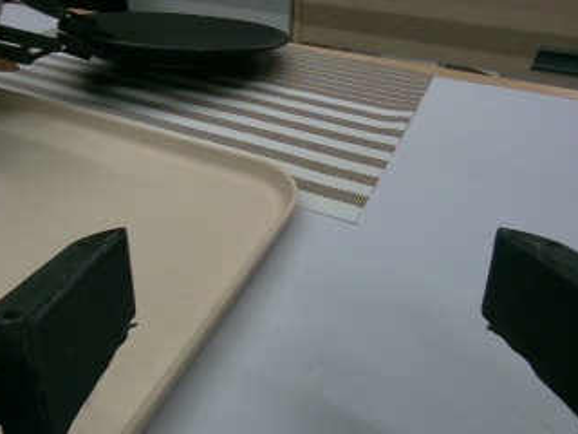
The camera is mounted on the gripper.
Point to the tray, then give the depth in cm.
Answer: [69, 190], 21.8 centimeters
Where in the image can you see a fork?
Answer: There isn't a fork in this view.
